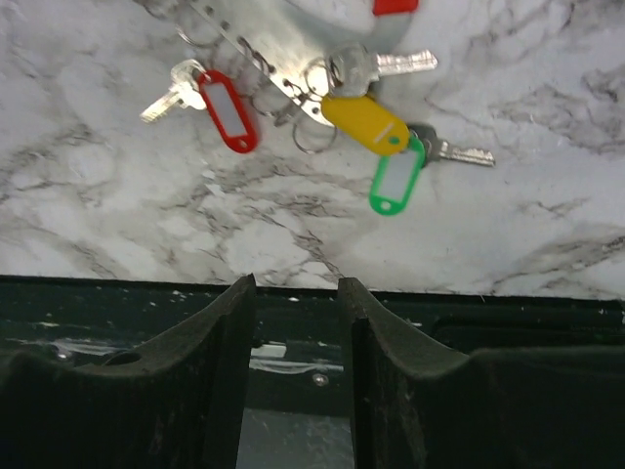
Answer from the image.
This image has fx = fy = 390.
Input: To pan the camera from the green key near <397, 171> toward the red key near <229, 112>, which way should it turn, right or left?
1: right
2: left
Output: 2
Input: Suppose a hand passes sideways just in front of the lens, blocking the green key near <397, 171> later than the red key near <229, 112>. From which side, left or right, did it enter?
1: left
2: right
Output: 1
